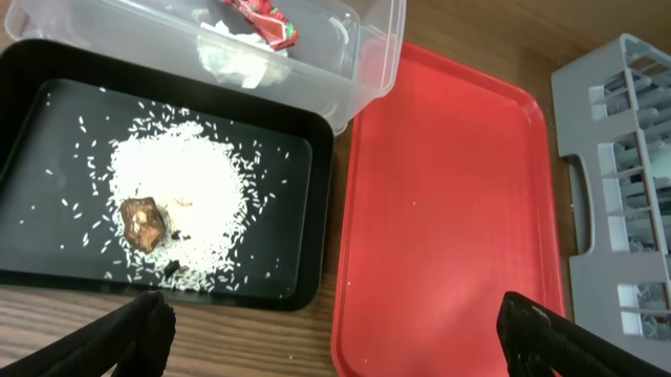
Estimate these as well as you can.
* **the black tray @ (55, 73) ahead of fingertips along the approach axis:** 23.3 centimeters
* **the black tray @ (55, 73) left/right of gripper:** left
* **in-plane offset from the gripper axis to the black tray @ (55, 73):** left: 24.2 centimeters and up: 3.4 centimeters
